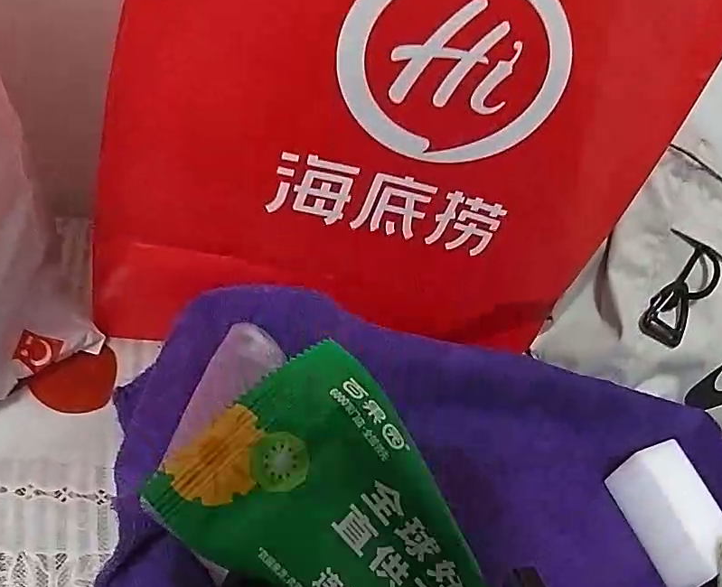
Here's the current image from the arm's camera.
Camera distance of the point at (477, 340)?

It's roughly 10.9 in from the lens.

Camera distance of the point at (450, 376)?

It's roughly 10.0 in from the lens.

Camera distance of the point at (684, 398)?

It's roughly 12.6 in from the lens.

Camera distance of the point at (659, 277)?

It's roughly 11.5 in from the lens.

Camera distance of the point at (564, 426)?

It's roughly 11.1 in from the lens.

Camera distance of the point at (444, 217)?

It's roughly 8.9 in from the lens.

